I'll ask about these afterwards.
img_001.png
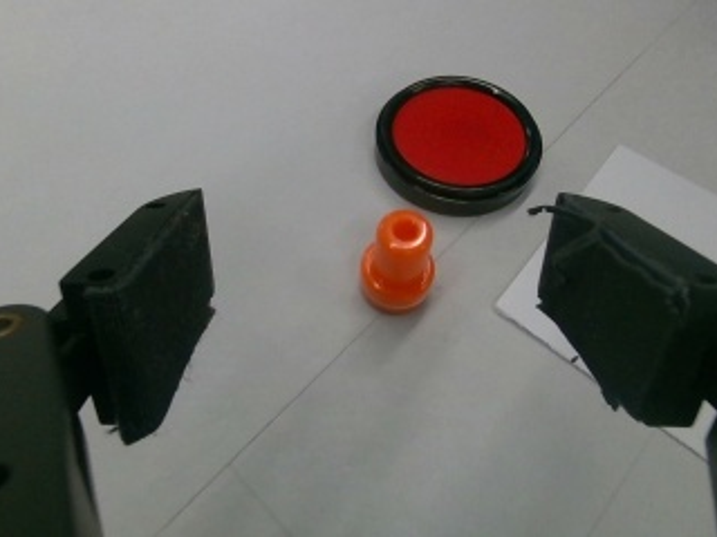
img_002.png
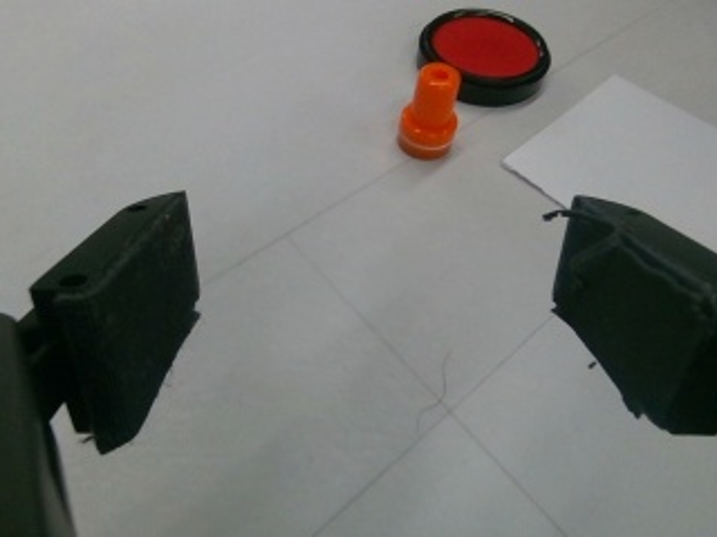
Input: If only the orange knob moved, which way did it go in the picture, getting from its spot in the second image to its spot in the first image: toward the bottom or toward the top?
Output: toward the bottom
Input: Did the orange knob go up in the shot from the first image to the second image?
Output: yes
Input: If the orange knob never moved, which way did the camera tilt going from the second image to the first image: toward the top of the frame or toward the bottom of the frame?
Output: toward the top of the frame
